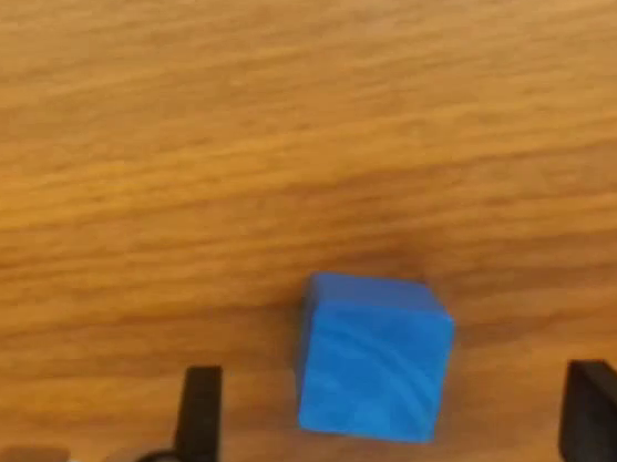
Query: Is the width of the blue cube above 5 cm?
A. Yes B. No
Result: B. No
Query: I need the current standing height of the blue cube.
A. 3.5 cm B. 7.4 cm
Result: A. 3.5 cm
